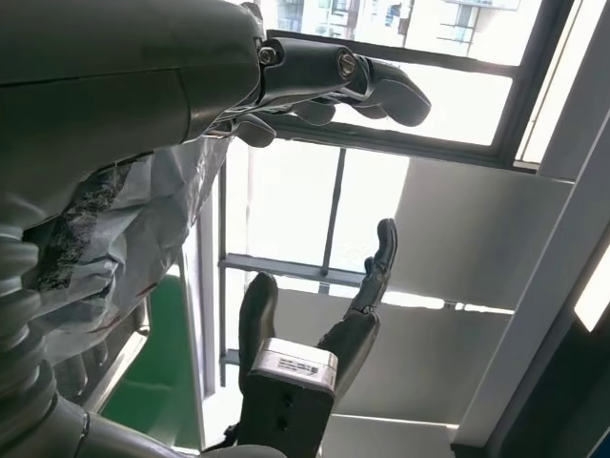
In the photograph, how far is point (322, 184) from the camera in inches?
129.01

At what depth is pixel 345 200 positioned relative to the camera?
3.329 m

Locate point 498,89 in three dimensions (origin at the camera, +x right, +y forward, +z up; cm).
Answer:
(130.6, 270.8, 94.1)

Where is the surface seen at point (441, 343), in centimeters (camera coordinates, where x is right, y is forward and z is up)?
(117.6, 349.8, -97.8)

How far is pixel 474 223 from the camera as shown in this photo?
3.019 meters

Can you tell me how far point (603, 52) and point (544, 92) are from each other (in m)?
0.375

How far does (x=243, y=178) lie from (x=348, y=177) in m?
0.842

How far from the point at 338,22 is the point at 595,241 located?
2.323m

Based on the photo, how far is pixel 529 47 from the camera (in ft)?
8.394

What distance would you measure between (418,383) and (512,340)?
0.925 m

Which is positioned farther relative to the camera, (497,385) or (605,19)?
(497,385)

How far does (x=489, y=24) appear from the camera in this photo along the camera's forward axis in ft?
8.303

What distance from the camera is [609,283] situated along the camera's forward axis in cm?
211.7

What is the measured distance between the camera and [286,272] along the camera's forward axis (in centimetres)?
364.2

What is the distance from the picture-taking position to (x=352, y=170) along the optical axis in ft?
10.499

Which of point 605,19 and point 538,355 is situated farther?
point 538,355

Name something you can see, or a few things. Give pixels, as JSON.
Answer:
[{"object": "package", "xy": [127, 224]}]
